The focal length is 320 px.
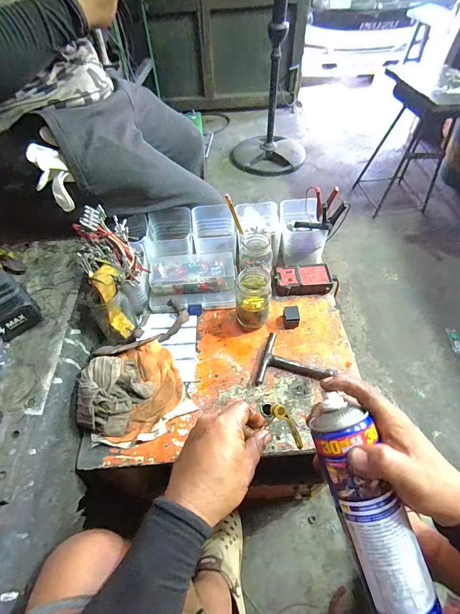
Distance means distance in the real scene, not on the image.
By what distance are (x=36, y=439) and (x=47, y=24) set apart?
540 mm

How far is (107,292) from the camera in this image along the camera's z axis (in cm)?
48.7

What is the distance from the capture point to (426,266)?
1.344 m

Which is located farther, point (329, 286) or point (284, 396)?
point (329, 286)

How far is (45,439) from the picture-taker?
1.368ft

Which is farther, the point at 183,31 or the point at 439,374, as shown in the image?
the point at 183,31

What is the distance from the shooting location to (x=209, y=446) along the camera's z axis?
33.6 centimetres

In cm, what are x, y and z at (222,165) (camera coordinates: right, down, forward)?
(-4.4, -81.0, 183.2)

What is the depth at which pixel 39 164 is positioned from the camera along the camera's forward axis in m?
0.512

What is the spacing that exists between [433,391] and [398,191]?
114.8 centimetres

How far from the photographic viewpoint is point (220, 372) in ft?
1.758

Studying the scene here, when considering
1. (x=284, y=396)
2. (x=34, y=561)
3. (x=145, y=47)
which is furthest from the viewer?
(x=145, y=47)

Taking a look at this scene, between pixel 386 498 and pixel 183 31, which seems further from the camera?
pixel 183 31

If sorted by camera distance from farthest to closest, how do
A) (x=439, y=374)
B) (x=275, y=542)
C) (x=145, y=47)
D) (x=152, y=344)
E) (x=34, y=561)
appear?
(x=145, y=47), (x=439, y=374), (x=275, y=542), (x=152, y=344), (x=34, y=561)

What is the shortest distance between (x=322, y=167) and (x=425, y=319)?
112.7cm

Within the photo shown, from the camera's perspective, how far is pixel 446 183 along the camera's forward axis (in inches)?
61.56

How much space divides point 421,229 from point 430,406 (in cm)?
89.1

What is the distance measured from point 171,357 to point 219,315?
0.399 ft

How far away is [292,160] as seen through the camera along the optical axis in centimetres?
178.0

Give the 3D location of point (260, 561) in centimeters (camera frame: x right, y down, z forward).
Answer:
(7.3, 60.4, 75.7)

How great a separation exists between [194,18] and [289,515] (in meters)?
2.417

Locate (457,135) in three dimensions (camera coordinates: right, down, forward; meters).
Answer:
(1.014, -0.765, 1.421)

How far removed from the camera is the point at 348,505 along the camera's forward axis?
1.017 ft
